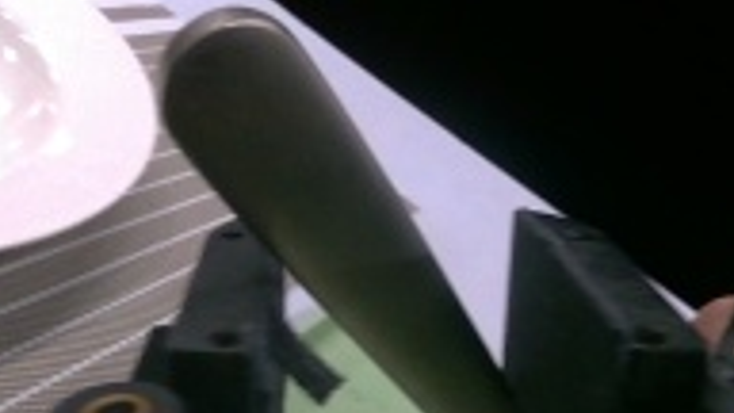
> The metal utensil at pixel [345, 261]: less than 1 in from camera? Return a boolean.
False
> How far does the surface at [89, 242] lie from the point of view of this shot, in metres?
0.260 m.
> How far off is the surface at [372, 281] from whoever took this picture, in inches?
3.4 in.
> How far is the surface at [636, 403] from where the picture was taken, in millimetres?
80 mm.
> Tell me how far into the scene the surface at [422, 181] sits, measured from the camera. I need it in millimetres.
437 mm.
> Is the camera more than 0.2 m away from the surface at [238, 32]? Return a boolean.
False
